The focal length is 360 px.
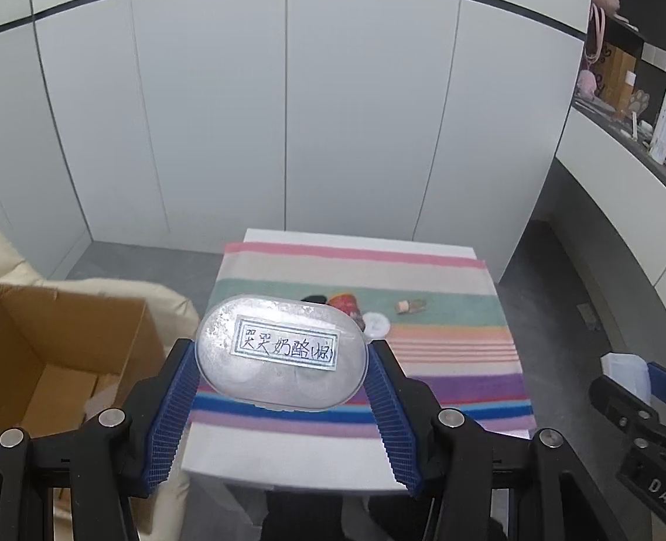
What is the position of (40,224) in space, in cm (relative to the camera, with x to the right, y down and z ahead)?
(-107.3, -16.6, 100.6)

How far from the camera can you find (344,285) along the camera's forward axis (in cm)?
71.2

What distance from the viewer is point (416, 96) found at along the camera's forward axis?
94.2 cm

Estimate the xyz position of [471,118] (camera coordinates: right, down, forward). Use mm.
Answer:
(438, -452, 976)

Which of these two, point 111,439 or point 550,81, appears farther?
point 550,81

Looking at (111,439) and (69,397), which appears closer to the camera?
(111,439)

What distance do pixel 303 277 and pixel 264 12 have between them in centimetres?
72.3

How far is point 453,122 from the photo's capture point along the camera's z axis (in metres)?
0.99

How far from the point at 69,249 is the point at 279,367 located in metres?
1.54

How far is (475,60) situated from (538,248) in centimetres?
114.0

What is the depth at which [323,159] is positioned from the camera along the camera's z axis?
3.607 ft

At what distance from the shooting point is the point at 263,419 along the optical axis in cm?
49.4

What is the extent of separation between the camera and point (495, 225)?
124.2 centimetres

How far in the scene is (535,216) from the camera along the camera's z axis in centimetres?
186.4

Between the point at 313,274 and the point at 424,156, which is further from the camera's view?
the point at 424,156

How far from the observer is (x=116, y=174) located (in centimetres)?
113.8

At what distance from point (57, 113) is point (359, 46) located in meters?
1.09

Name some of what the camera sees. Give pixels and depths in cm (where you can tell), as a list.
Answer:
- red jar (344, 302)
- white round lid (376, 324): 63.0 cm
- handwritten label (286, 346): 12.2 cm
- striped cloth (451, 359): 60.6 cm
- cardboard box (36, 359): 48.3 cm
